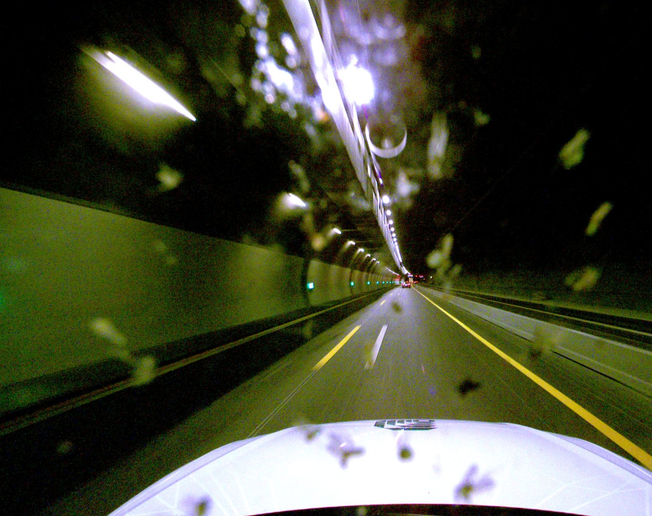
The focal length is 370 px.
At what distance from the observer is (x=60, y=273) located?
786 centimetres

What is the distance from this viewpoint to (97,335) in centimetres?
842

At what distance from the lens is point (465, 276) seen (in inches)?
2402

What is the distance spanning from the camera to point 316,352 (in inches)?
319

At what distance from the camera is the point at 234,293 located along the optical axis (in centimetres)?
1456

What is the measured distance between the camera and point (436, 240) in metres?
55.6

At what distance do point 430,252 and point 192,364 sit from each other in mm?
70477

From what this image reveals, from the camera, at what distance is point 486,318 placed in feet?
42.7

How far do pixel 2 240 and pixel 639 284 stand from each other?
20.1m

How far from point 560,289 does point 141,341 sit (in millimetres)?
23316

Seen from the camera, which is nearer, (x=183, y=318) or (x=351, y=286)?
(x=183, y=318)

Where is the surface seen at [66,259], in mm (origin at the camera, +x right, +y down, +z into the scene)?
(-4650, 56, 7992)

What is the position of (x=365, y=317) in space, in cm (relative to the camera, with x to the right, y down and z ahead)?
(181, 254, 1600)

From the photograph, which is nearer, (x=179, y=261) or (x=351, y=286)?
(x=179, y=261)

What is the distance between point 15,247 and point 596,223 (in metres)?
20.7

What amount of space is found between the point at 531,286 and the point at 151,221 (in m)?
27.4

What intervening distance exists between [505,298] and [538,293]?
2.93 m

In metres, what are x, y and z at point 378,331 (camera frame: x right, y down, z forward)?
(1.64, 2.17, 10.99)

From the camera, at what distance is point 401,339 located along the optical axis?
916 cm

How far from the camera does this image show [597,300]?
17.2 meters

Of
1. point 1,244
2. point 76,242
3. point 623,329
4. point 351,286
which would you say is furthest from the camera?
point 351,286

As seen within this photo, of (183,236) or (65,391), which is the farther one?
(183,236)

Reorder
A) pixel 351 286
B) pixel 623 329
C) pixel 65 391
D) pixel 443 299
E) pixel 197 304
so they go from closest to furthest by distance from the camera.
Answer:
pixel 65 391
pixel 623 329
pixel 197 304
pixel 443 299
pixel 351 286
